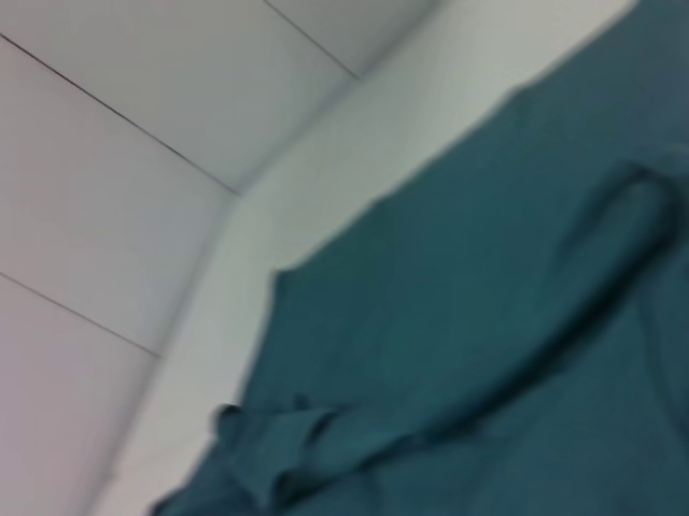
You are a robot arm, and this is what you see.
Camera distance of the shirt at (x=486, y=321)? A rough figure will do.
44 cm
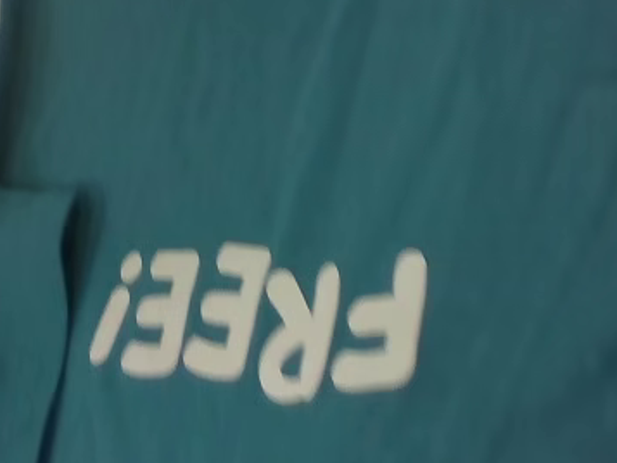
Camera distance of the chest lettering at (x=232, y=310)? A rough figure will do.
41 cm
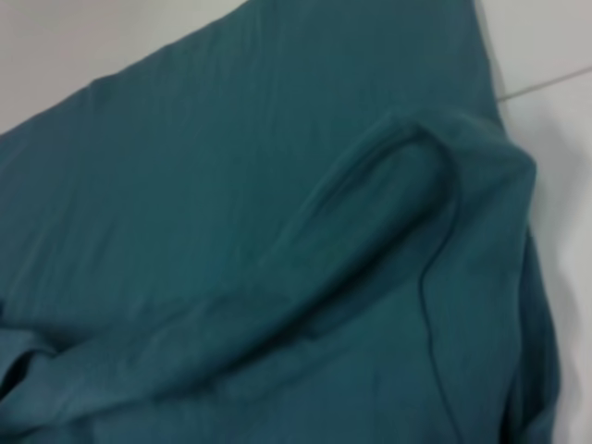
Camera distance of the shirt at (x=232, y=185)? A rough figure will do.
38 cm
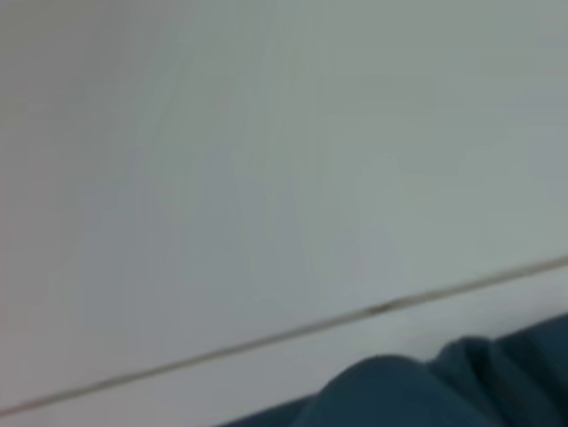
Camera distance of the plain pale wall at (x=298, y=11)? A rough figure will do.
44 cm
